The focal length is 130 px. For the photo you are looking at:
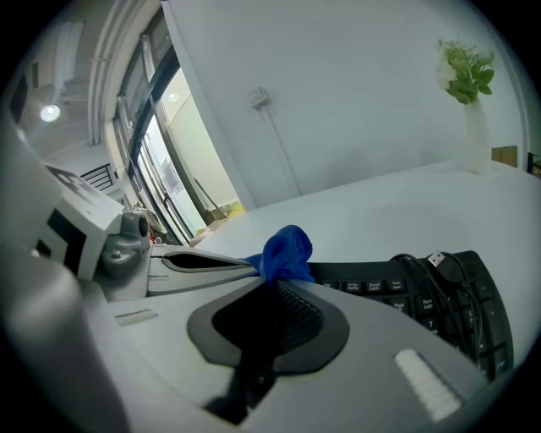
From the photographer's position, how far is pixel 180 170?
1293 mm

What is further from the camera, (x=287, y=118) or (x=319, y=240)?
(x=287, y=118)

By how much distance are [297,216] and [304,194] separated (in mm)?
297

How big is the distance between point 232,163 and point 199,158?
0.792 metres

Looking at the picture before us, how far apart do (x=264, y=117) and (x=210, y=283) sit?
0.679 metres

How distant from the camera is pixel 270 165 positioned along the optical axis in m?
0.627

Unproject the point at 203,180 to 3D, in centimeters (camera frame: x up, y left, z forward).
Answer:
(37.9, 77.0, 131.1)

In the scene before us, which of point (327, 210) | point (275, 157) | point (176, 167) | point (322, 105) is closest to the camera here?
point (327, 210)

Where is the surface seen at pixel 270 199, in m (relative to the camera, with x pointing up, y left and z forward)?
(0.086, 0.010, 0.719)

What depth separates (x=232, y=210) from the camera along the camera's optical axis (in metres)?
1.396

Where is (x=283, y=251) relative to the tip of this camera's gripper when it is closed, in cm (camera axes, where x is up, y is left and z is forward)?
(2.1, -1.7, 0.1)

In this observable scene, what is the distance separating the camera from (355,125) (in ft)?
1.325

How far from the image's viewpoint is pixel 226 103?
53.6 centimetres

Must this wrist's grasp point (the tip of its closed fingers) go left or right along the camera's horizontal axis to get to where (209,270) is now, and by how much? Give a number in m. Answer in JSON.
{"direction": "left", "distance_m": 0.042}

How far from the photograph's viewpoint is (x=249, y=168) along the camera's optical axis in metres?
0.675

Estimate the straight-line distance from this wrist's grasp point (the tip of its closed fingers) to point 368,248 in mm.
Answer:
159

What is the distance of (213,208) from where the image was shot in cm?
146.8

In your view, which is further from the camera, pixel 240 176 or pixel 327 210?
pixel 240 176

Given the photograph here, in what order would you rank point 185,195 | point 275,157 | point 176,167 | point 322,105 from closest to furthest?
1. point 322,105
2. point 275,157
3. point 176,167
4. point 185,195

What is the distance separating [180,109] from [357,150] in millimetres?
1684

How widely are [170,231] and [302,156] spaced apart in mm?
2964

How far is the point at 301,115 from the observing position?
46.7cm

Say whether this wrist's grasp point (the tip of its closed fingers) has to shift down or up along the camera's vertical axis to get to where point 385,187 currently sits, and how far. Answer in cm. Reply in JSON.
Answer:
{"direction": "up", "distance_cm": 12.7}

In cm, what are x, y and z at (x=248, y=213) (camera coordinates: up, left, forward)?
(0.4, 11.5, 63.5)

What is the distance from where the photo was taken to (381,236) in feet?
0.536

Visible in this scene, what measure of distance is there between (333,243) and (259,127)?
61.3cm
